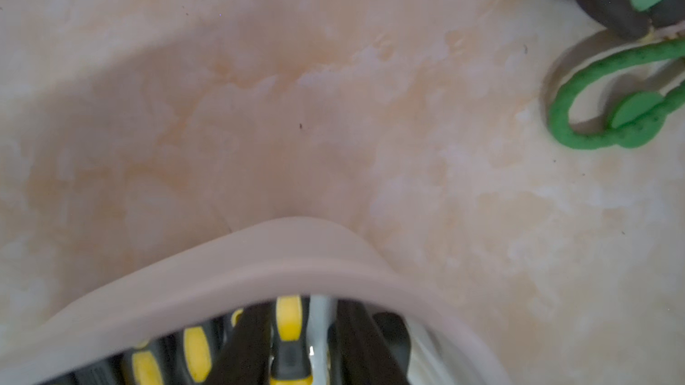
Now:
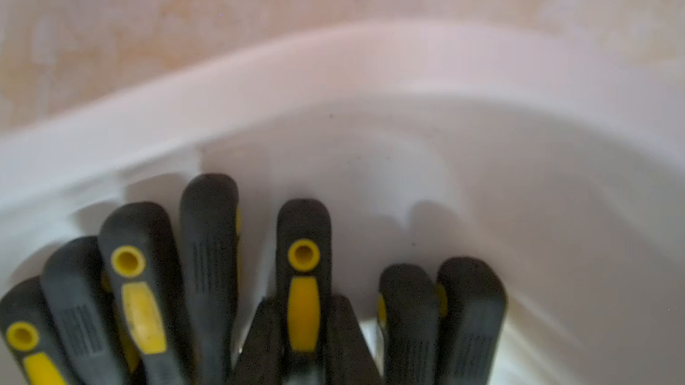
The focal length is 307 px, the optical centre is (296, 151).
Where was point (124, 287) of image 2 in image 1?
[134, 355]
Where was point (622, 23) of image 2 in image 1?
[484, 141]
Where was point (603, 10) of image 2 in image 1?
[471, 133]
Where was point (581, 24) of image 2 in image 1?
[458, 143]
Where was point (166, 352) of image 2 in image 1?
out of view
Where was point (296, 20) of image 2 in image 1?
[259, 145]
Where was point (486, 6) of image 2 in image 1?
[392, 132]
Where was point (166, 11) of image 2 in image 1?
[162, 140]
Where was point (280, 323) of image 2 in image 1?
moved
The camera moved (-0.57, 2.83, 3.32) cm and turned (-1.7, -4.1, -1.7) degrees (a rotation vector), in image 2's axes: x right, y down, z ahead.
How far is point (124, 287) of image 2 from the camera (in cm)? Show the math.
Match in image 1: (134, 355)
Lens distortion: small, but non-square pixels can throw off triangulation
Estimated depth: about 8.0 cm
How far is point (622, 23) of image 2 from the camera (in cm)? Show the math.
Match in image 1: (484, 141)
Lens distortion: small, but non-square pixels can throw off triangulation
Estimated depth: about 8.5 cm
